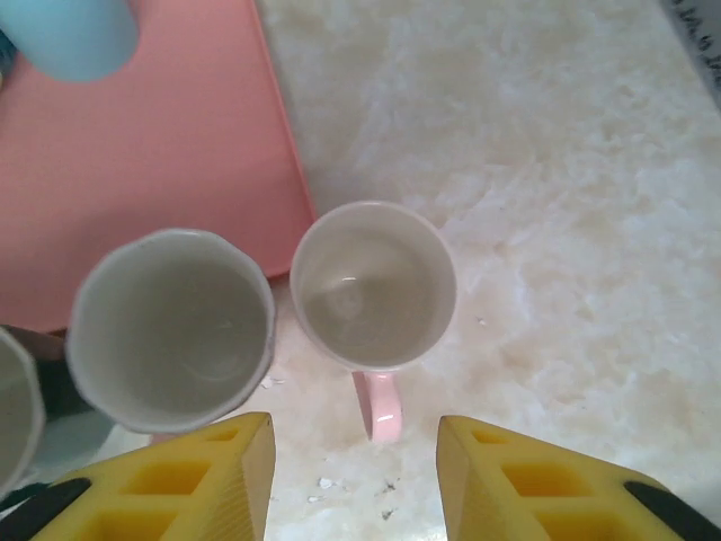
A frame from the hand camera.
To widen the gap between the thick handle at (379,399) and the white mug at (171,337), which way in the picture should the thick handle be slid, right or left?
right
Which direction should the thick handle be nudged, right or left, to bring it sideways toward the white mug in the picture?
left
